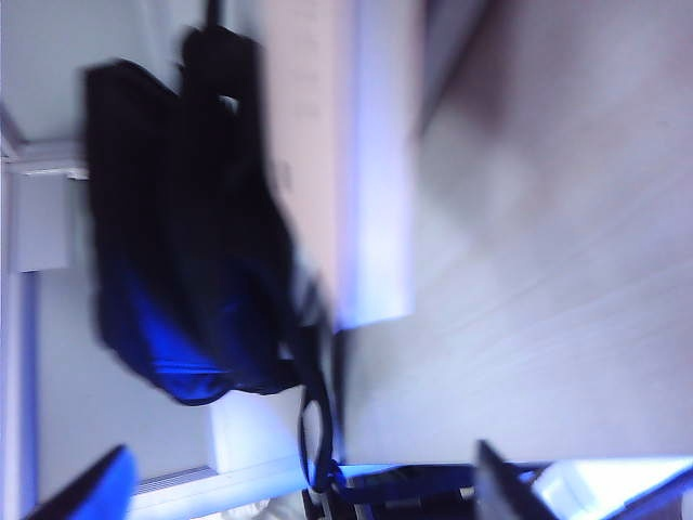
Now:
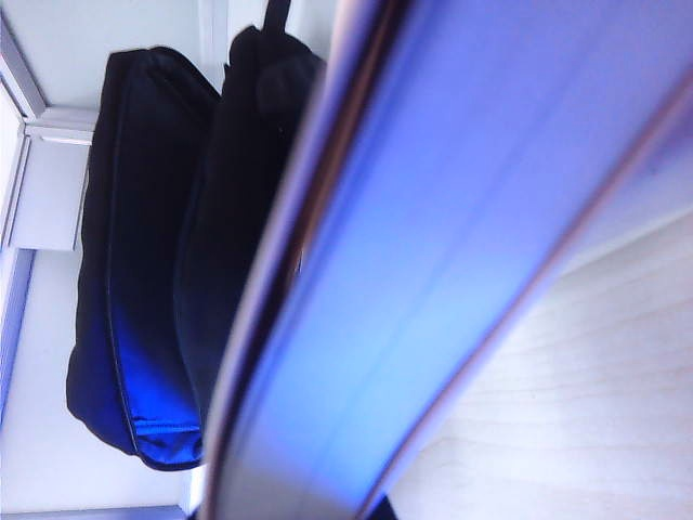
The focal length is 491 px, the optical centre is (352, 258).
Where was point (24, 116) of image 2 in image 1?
[5, 156]
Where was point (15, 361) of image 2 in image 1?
[36, 371]
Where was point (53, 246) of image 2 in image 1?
[52, 265]
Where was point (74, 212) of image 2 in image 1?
[65, 233]
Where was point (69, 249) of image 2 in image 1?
[67, 265]
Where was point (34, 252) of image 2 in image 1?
[33, 275]
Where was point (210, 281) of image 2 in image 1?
[191, 212]
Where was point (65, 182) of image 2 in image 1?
[52, 208]
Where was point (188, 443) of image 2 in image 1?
[202, 383]
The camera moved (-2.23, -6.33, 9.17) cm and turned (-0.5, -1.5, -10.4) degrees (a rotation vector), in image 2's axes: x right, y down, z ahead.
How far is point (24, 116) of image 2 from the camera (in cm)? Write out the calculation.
In image 1: (5, 156)
Lens distortion: small
Corrected for the turn = (5, 156) rotated by (0.5, 1.5, 10.4) degrees = (47, 94)
Parallax in x = 47 − 24 = 23 px
Pixels from centre = 47 − 352 = -305 px
Depth = (focal length × move right − pixels from centre × move ahead) ÷ parallax = (491 × (-2.23) − (-305) × 9.17) ÷ 23 = (-1094.93 − (-2796.85)) ÷ 23 = 1701.92 ÷ 23 = 74.0 cm
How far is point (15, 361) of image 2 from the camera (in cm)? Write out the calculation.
In image 1: (36, 371)
Lens distortion: small
Corrected for the turn = (36, 371) rotated by (0.5, 1.5, 10.4) degrees = (40, 308)
Parallax in y = 308 − 361 = -53 px
Pixels from centre = 308 − 258 = 50 px
Depth = (focal length × move down − pixels from centre × move ahead) ÷ parallax = (491 × (-6.33) − 50 × 9.17) ÷ (-53) = (-3108.03 − 458.5) ÷ (-53) = -3566.53 ÷ (-53) = 67.3 cm
